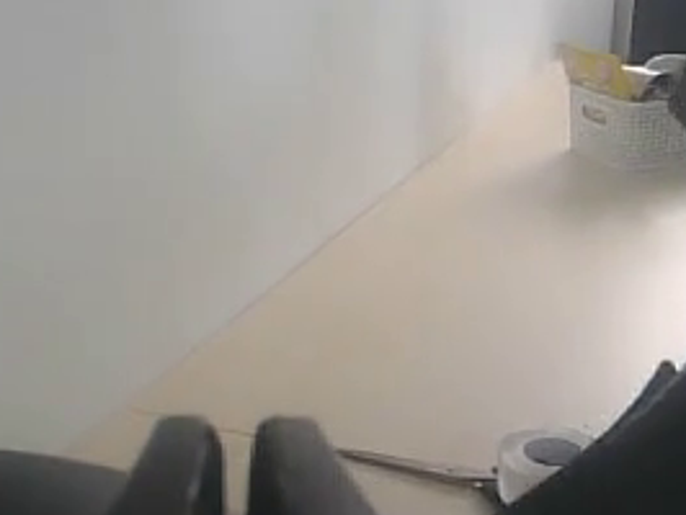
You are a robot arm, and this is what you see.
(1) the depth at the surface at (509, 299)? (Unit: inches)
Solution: Its depth is about 43.9 in.
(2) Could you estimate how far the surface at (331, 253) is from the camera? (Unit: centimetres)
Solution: 121.6 cm.
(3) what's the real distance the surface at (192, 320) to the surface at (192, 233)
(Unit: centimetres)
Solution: Close to 7.5 cm.
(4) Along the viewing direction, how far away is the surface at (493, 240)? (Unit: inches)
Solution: Somewhere near 49.3 in.
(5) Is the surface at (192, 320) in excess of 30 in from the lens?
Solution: Yep
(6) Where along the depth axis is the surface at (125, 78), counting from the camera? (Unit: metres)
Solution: I'd say 0.829 m.
